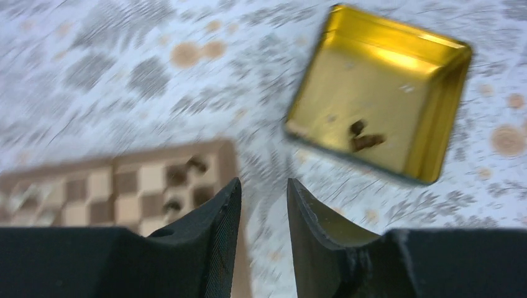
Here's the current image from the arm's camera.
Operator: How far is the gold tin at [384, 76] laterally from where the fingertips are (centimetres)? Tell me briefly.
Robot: Just about 15.4 cm to the right.
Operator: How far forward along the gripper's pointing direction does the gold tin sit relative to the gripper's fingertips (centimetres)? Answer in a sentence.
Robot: It's 21.6 cm.
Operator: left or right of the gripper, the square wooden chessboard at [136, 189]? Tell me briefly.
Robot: Left.
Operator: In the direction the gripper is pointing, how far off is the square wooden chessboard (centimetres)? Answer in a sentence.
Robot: That'd be 8.3 cm.
